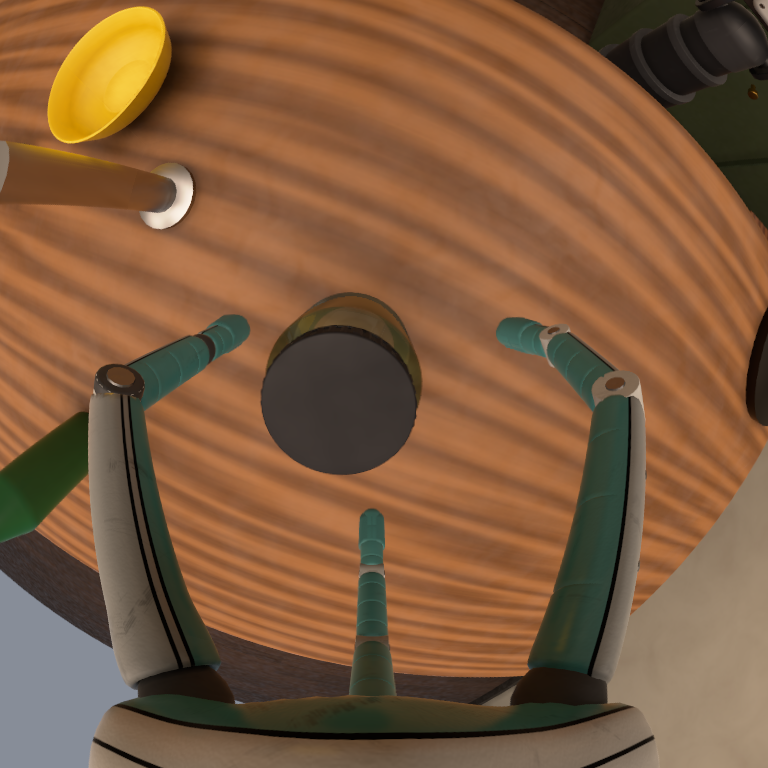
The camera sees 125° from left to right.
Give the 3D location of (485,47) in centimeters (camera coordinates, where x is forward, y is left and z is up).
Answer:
(19.5, -8.7, 28.9)

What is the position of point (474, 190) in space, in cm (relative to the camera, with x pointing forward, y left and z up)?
(24.6, -7.2, 15.4)

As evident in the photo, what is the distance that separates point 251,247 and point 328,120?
122mm

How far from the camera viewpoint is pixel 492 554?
1.266 ft

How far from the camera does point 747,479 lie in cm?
127.1

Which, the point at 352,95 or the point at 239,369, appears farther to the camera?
the point at 239,369

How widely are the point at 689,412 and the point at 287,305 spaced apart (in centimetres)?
47.8

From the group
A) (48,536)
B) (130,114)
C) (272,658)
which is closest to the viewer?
(130,114)

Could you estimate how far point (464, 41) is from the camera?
0.194m

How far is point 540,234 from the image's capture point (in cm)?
25.9

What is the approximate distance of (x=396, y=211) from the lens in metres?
0.252

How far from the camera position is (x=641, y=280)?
271 millimetres

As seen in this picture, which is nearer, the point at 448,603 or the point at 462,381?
the point at 462,381

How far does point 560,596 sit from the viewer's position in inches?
1.77

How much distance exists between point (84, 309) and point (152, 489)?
0.348 m

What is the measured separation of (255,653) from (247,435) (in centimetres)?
263.3

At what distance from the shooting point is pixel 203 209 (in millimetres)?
243

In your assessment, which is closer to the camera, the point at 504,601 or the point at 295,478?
the point at 295,478

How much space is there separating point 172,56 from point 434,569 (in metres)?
0.627

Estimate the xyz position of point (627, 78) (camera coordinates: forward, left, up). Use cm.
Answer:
(19.5, -24.3, 30.5)

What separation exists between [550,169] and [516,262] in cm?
9.2

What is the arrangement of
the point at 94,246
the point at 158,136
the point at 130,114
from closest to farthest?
the point at 130,114, the point at 158,136, the point at 94,246

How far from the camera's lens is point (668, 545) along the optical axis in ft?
1.383
